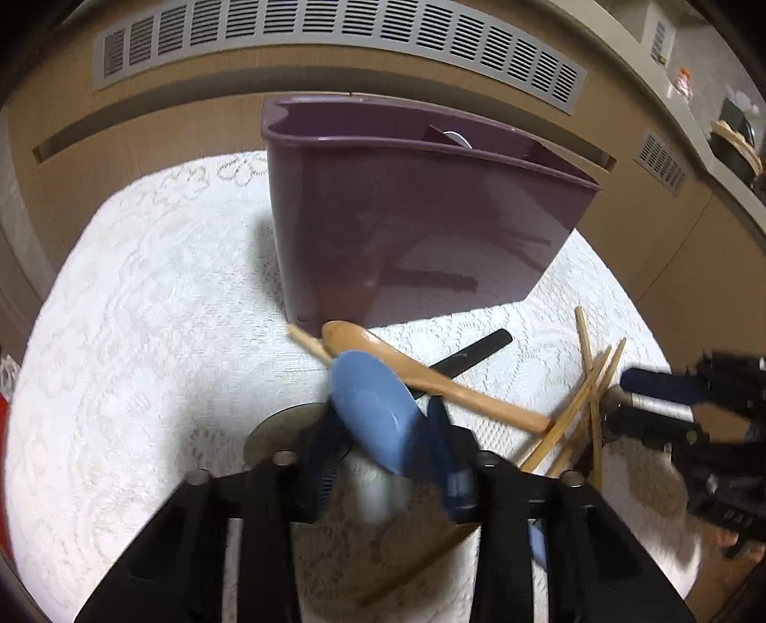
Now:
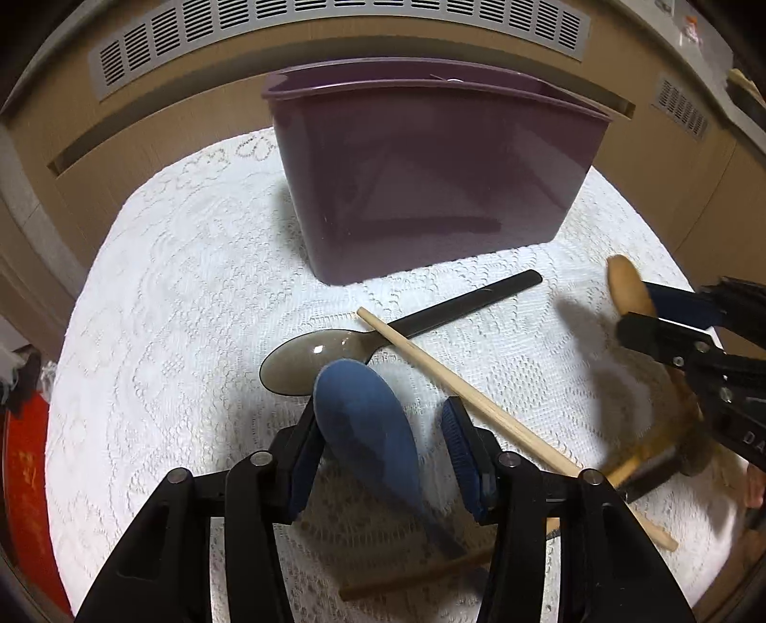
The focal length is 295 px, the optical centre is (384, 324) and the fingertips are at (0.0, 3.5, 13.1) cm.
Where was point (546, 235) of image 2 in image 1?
[520, 294]
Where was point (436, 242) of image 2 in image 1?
[413, 297]
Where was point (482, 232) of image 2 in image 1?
[458, 289]
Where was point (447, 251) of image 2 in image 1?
[423, 308]
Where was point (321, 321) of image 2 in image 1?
[294, 375]
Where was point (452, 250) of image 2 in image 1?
[428, 307]
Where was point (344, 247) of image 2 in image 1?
[323, 299]
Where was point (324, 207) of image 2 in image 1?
[309, 258]
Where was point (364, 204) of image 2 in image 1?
[348, 258]
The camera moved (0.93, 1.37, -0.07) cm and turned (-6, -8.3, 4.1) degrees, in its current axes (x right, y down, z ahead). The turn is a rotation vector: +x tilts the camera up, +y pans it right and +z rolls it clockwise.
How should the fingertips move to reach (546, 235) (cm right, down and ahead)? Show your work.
In image 1: (520, 294)
Lens distortion: too large to triangulate
Depth by eye ≈ 17.8 cm
Right of the camera ≈ 11.4 cm
Down from the camera ≈ -6.2 cm
From the fingertips = (right, down, depth) - fingertips = (11.4, -6.2, 17.8) - (0.0, 3.5, 13.1) = (11.4, -9.7, 4.7) cm
Between the fingers? no
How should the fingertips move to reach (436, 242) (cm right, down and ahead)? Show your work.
In image 1: (413, 297)
Lens distortion: too large to triangulate
Depth by eye ≈ 15.2 cm
Right of the camera ≈ 2.8 cm
Down from the camera ≈ -4.4 cm
From the fingertips = (right, down, depth) - fingertips = (2.8, -4.4, 15.2) - (0.0, 3.5, 13.1) = (2.8, -7.9, 2.1) cm
Between the fingers? no
